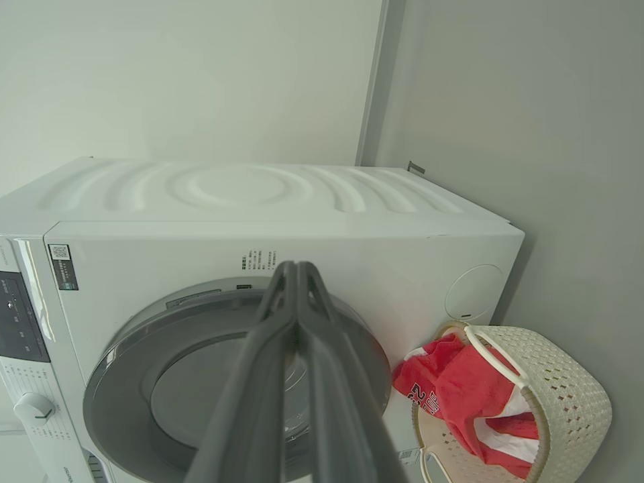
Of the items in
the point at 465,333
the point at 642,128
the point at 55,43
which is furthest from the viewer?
the point at 55,43

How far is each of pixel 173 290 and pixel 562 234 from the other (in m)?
0.535

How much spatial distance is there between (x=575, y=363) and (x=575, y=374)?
0.110 feet

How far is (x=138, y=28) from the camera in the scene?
71.8 centimetres

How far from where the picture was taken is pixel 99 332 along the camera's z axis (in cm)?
39.5

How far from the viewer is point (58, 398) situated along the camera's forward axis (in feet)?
1.382

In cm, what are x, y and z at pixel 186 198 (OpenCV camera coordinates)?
(-21.0, -6.7, 49.2)

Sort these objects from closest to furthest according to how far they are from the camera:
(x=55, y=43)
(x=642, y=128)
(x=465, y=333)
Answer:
(x=642, y=128) → (x=465, y=333) → (x=55, y=43)

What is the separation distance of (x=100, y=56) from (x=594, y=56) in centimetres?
93.1

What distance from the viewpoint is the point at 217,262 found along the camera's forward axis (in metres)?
0.406

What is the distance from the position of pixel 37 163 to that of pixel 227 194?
2.078 ft

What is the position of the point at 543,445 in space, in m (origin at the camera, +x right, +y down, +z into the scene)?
(0.236, 0.219, 0.374)

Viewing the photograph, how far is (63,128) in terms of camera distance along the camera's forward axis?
29.33 inches

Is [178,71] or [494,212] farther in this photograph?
[178,71]

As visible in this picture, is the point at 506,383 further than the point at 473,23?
No

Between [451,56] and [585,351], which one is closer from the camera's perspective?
[585,351]

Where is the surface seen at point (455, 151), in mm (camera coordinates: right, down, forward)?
(274, -188, 727)

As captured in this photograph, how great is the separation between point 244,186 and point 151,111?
43.9 centimetres

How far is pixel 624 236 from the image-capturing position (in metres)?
0.419

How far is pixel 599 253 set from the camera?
448mm

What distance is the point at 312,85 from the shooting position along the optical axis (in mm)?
895

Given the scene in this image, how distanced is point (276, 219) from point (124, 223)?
0.640ft

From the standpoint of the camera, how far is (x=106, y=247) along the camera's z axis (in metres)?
0.354
